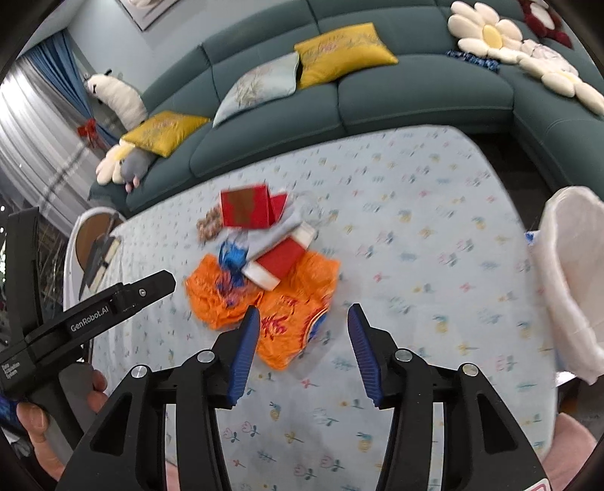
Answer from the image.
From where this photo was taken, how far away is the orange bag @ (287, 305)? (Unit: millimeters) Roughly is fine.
244
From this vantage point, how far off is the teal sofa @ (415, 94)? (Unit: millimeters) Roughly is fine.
574
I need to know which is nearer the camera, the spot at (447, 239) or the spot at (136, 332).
spot at (447, 239)
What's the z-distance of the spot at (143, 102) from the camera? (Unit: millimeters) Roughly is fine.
1253
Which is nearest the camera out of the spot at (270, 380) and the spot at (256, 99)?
spot at (270, 380)
